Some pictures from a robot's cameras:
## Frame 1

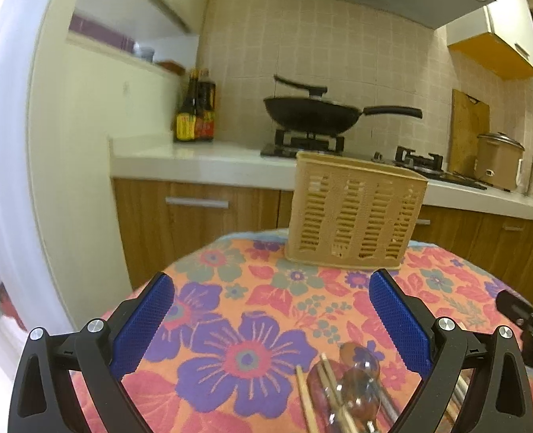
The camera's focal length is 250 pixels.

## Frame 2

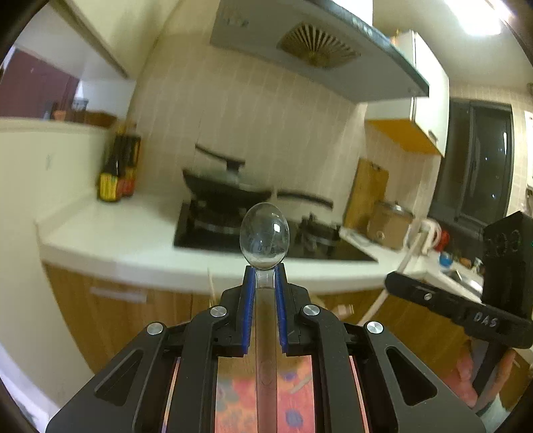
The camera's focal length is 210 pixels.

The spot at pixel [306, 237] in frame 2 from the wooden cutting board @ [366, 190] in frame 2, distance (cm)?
Measured point to point, the spot at pixel [306, 237] in frame 2 and the wooden cutting board @ [366, 190] in frame 2 are 69.7 cm apart.
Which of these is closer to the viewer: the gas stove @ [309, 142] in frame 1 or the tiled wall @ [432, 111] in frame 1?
Measured from the camera, the closer of the gas stove @ [309, 142] in frame 1 and the tiled wall @ [432, 111] in frame 1 is the gas stove.
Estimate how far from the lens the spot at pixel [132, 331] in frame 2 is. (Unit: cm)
The distance between the lens and the spot at pixel [132, 331] in frame 2 is 38.2 cm.
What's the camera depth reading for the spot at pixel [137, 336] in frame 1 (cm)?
The photo places the spot at pixel [137, 336] in frame 1 at a depth of 7.2 cm.
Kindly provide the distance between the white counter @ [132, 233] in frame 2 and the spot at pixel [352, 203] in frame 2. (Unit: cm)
The white counter @ [132, 233] in frame 2 and the spot at pixel [352, 203] in frame 2 are 114.9 cm apart.
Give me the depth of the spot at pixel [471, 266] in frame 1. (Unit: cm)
The distance from the camera to the spot at pixel [471, 266] in frame 1 comes out to 33.3 cm.
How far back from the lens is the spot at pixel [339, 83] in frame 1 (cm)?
The camera is separated from the spot at pixel [339, 83] in frame 1 by 91.8 cm.
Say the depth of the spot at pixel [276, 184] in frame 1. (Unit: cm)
From the lens, the spot at pixel [276, 184] in frame 1 is about 47.9 cm away.
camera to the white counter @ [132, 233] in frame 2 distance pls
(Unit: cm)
The distance between the lens and the white counter @ [132, 233] in frame 2 is 43.8 cm.
